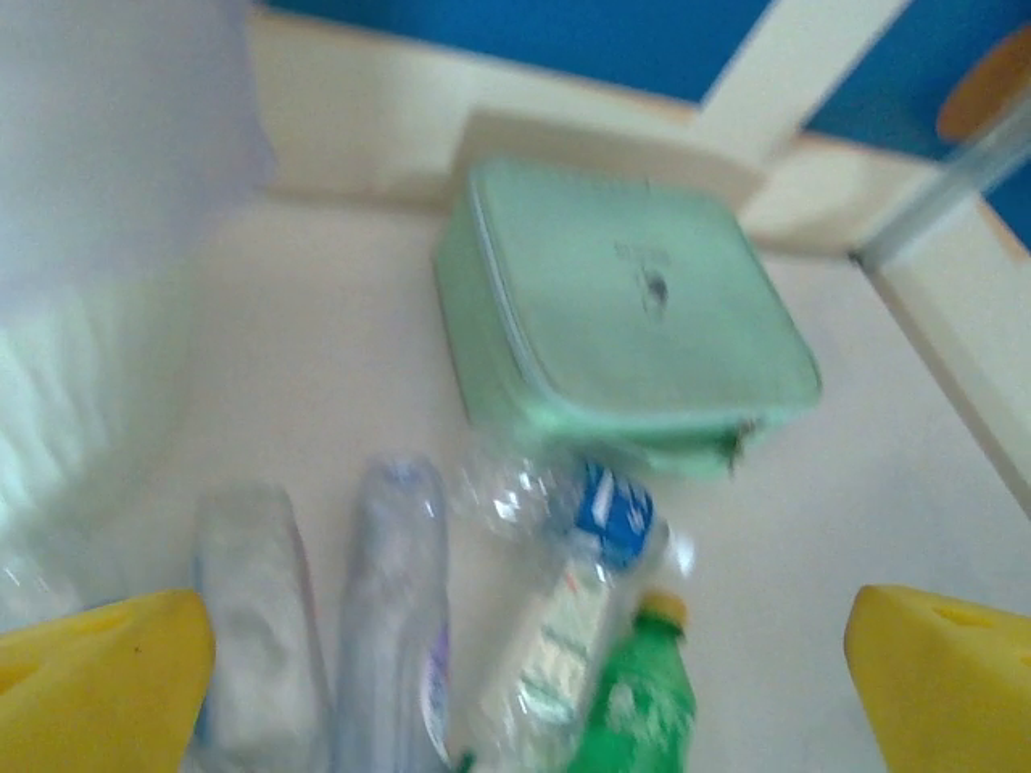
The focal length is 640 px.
The estimated distance from the yellow cap at <664, 604> to the green Sprite bottle at <641, 715> is 2.8 in.
Measured across, the mint green case at <621, 326> comes to 11.2 in.
Looking at the mint green case at <621, 326> and the green Sprite bottle at <641, 715>, the camera sits closer to the green Sprite bottle.
